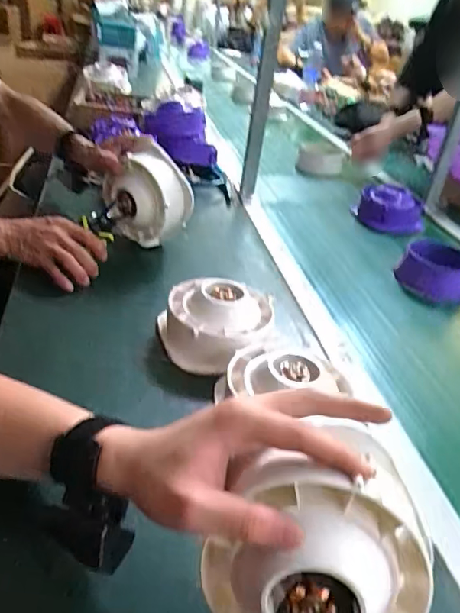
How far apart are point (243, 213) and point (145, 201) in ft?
1.007

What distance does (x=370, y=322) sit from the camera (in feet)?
2.461

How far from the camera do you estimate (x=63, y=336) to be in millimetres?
625

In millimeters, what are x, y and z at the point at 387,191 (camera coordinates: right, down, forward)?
(346, -252, 1088)

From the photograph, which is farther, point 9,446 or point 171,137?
point 171,137

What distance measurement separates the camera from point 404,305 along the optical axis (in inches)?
32.44

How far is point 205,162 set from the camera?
1.120 m

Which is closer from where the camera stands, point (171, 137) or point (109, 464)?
point (109, 464)

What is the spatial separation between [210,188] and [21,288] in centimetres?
50.5

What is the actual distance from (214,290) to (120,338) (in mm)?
139

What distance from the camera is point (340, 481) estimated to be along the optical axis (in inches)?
10.31

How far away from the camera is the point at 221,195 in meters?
1.051

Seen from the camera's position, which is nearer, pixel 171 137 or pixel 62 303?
pixel 62 303

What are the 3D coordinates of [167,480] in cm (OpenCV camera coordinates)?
(-3.6, 9.9, 27.0)

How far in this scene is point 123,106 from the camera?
4.422 ft

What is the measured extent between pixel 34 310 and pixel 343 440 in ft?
1.596

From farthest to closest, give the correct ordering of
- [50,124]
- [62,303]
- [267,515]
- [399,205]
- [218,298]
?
[399,205]
[50,124]
[62,303]
[218,298]
[267,515]

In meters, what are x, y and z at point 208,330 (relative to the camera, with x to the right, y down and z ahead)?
(-0.025, 0.028, 0.544)

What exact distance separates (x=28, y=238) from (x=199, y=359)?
1.001 feet

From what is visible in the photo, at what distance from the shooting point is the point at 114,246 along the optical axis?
787 mm

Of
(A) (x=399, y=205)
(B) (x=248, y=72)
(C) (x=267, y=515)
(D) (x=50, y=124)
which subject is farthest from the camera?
(B) (x=248, y=72)

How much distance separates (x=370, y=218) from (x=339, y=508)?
0.941 metres

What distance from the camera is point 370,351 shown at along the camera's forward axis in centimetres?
67.0
